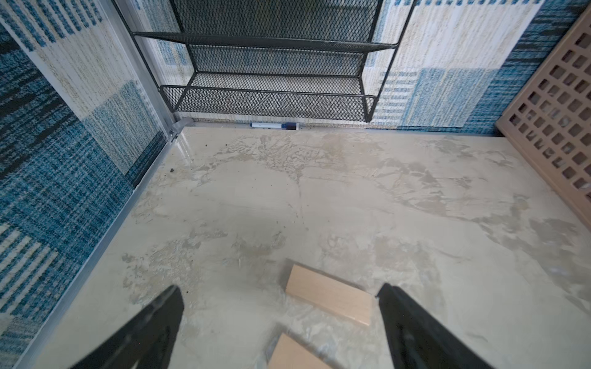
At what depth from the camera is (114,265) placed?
0.875 ft

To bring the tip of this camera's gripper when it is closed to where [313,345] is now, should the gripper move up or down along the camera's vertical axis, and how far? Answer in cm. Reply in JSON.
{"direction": "down", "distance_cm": 10.7}

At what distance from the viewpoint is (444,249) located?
0.263 m

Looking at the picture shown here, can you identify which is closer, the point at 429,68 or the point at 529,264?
the point at 529,264

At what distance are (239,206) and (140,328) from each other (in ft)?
0.814

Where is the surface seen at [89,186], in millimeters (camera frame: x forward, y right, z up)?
(320, -307, -10)

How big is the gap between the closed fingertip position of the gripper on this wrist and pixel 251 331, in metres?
0.164

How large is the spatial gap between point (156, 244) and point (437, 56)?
51.1 centimetres

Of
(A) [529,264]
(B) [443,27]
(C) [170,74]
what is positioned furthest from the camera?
(C) [170,74]

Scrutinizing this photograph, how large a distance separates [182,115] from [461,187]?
54.5 cm

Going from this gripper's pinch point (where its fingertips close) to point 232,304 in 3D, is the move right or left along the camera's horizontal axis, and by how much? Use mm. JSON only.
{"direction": "left", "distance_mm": 63}

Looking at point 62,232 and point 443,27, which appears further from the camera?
point 443,27

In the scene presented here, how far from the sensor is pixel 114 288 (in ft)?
0.817

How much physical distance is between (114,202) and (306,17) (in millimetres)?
434

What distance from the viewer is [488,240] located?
0.267 meters

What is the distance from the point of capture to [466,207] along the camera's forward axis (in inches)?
11.79

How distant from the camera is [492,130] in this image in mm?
424

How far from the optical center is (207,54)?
374 millimetres

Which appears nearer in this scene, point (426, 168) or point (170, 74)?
point (426, 168)

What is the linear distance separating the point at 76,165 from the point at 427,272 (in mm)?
490

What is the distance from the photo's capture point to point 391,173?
1.128 ft

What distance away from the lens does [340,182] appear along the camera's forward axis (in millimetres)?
337

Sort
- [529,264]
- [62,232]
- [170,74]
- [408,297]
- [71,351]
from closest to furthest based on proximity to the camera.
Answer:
[408,297], [71,351], [529,264], [62,232], [170,74]

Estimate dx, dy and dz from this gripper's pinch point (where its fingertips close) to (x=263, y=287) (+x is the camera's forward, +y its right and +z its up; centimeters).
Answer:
(15.0, -2.9, -6.9)

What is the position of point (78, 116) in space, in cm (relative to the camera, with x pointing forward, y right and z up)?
(29.8, -30.2, 8.6)

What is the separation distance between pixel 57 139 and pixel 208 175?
19.3 cm

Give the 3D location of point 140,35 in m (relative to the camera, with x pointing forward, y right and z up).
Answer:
(0.276, -0.197, 0.181)
